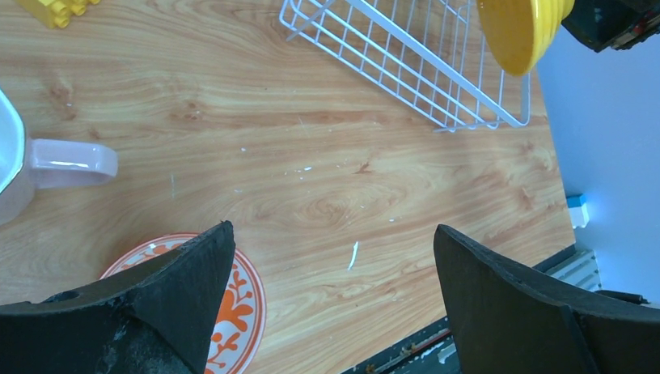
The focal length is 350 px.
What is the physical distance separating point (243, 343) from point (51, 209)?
0.541 feet

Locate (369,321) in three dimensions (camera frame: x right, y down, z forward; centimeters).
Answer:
(4.3, 14.7, 37.8)

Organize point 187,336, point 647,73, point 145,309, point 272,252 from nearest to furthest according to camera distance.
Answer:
point 145,309
point 187,336
point 272,252
point 647,73

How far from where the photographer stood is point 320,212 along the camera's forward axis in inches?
14.39

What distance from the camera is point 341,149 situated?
15.50 inches

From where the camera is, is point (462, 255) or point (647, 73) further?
point (647, 73)

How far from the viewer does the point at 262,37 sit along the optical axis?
36.0cm

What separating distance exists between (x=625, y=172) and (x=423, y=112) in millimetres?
504

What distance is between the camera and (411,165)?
452 mm

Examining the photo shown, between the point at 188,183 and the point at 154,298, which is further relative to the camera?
the point at 188,183

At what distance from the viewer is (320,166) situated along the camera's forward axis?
1.228 feet

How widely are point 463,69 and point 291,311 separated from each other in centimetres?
45.5

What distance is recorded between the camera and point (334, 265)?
36.5 cm

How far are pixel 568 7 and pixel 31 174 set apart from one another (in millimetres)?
389

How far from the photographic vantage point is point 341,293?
1.197ft

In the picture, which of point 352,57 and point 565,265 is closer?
point 352,57

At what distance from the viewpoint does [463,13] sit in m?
0.578

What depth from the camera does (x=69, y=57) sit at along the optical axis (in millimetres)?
265

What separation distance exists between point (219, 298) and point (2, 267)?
0.645 feet

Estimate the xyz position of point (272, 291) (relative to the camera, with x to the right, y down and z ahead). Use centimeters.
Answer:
(-5.4, 9.7, 32.4)

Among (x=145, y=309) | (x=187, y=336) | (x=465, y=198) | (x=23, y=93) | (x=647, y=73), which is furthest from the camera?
(x=647, y=73)

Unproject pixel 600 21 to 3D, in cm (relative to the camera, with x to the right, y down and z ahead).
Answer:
(25.5, -15.6, 32.1)

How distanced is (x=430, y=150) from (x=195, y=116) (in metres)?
0.307
